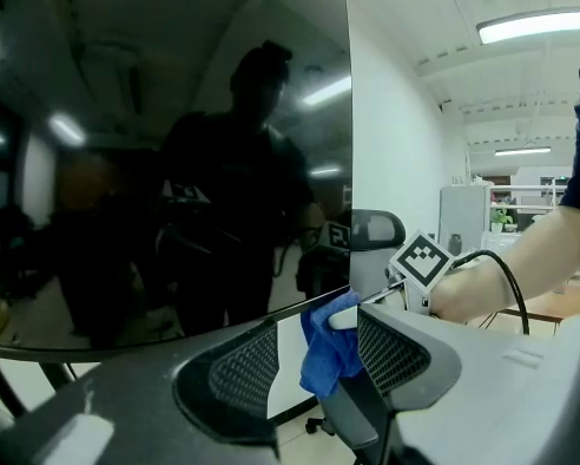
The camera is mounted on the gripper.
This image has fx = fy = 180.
The depth of the spot at pixel 420,318 is 6.5 cm.
Depth-wise, the spot at pixel 457,109 exceeds the spot at pixel 450,299 by 144.5 cm.
Between the spot at pixel 387,76 and the spot at pixel 355,342, the one that comes first in depth is the spot at pixel 355,342.
In camera coordinates, the spot at pixel 449,120 has a depth of 165.9 cm.
The spot at pixel 459,303 appears at a camera distance of 16.8 cm.
